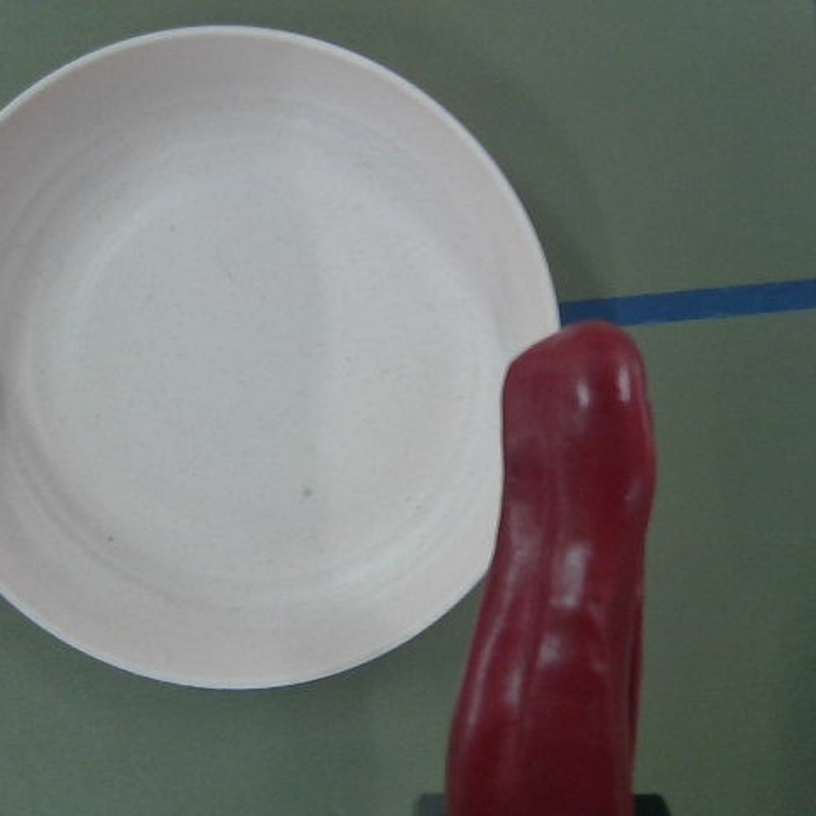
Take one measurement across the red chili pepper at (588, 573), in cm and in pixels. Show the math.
Real size ≈ 2.5 cm
Edge pixels: (491, 567), (642, 577)
Size in the image = √((642 - 491)² + (577 - 567)²) = 151 px
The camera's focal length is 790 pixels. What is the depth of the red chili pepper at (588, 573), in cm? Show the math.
Depth = focal length × real size / size in the image = 790 × 2.5 / 151 = 13.1 cm
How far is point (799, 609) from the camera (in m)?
0.267
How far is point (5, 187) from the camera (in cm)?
24.3
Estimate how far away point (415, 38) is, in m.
0.263
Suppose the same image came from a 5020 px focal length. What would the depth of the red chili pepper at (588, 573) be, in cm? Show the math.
Depth = focal length × real size / size in the image = 5020 × 2.5 / 151 = 83.1 cm
